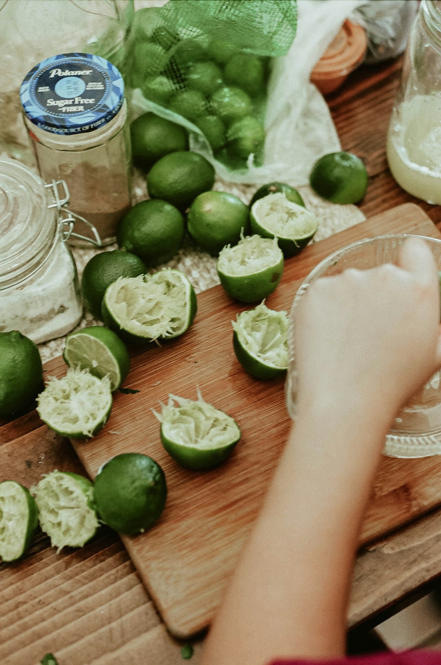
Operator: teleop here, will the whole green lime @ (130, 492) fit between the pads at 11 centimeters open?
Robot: yes
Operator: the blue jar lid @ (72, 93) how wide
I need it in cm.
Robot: 6.3 centimeters or so.
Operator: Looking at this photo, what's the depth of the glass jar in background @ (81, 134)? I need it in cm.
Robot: It's about 58.8 centimeters away.
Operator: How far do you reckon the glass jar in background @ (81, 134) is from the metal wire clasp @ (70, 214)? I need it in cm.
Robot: Somewhere around 5.6 centimeters.
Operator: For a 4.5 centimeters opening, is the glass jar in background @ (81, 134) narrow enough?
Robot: no
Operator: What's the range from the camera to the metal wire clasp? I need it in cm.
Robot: 61.8 centimeters or so.
